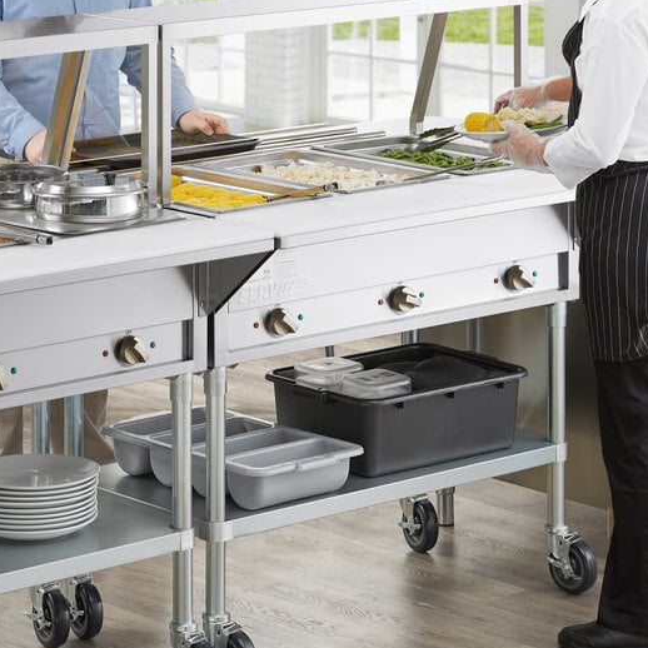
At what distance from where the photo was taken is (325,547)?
268 inches

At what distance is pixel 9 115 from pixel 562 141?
1648 millimetres

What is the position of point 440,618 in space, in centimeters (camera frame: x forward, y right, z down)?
(604, 27, 67)

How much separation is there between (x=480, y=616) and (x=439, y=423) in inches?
18.8

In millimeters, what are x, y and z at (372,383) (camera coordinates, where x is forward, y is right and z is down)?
(6033, 110, 135)

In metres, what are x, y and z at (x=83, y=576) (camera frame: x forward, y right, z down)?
(5.89, -0.54, 0.56)

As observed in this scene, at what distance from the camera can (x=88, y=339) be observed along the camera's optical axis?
4798 millimetres

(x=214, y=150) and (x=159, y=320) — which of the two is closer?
(x=159, y=320)

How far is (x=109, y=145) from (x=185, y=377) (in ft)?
3.82

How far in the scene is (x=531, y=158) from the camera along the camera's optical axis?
5.46 meters

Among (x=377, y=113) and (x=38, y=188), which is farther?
(x=377, y=113)

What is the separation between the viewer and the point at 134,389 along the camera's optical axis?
30.6ft

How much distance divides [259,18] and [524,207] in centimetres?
71

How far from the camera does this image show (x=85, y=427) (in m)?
7.11

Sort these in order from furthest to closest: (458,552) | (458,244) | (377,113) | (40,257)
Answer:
(377,113)
(458,552)
(458,244)
(40,257)

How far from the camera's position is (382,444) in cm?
578

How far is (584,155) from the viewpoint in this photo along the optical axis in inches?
204

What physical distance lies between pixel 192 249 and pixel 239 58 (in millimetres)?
9962

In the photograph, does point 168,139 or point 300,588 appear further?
point 300,588

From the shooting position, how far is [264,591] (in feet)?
20.7

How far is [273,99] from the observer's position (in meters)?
14.0

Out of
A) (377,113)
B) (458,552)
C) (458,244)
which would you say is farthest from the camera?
(377,113)

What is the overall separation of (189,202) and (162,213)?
0.17 metres
